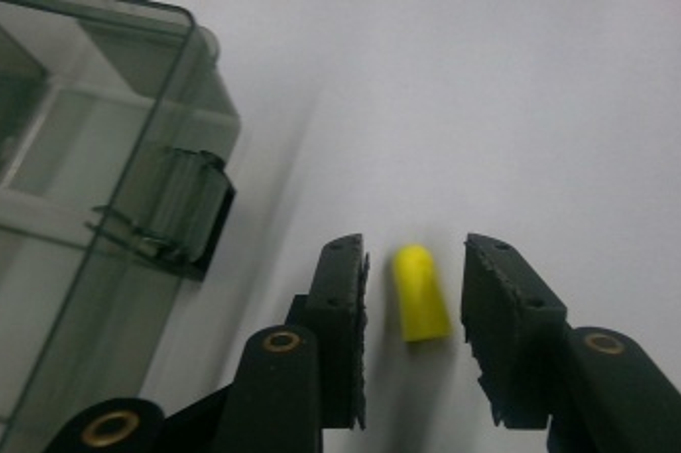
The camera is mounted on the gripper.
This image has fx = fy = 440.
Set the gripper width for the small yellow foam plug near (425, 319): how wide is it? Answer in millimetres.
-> 10 millimetres
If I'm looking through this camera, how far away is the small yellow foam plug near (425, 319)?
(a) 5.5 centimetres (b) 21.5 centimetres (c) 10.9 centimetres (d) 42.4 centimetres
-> c
